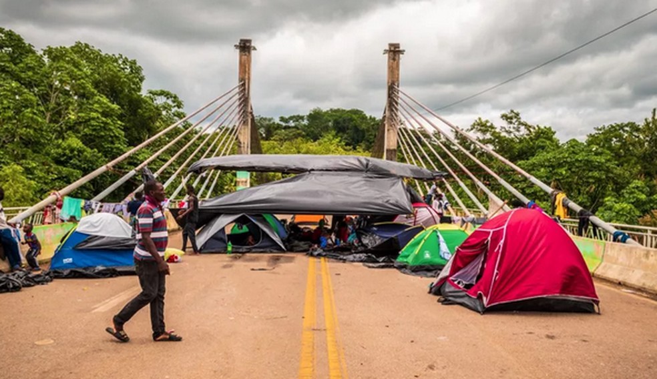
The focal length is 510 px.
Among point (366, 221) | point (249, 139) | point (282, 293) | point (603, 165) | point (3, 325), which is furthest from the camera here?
point (249, 139)

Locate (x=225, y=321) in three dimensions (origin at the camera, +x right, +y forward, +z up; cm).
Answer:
(-123, 614, -158)

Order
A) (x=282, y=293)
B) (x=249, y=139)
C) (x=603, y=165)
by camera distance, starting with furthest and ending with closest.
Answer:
(x=249, y=139), (x=603, y=165), (x=282, y=293)

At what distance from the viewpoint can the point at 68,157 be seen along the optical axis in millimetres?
27266

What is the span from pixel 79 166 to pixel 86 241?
65.2 ft

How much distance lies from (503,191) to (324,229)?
1780 centimetres

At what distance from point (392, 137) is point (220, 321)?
24.4m

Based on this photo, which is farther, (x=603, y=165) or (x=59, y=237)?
(x=603, y=165)

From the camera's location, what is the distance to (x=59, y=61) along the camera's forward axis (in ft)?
94.1

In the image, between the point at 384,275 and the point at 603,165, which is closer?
the point at 384,275

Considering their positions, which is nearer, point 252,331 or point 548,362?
point 548,362

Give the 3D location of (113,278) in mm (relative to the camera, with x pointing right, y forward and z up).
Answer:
(-3808, 9125, -1581)

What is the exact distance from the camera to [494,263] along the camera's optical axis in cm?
702

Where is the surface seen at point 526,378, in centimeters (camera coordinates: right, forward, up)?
(167, 435, -160)

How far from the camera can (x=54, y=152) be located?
85.8ft

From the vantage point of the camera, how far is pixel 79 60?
29.5 meters

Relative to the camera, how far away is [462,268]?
25.8 feet

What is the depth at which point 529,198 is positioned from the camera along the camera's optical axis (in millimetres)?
28203

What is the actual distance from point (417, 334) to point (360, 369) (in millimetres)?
1411

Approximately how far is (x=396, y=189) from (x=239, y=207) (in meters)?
4.43

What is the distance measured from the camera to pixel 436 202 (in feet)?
65.7

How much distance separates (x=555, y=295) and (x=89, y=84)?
27748mm

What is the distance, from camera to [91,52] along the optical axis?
114ft
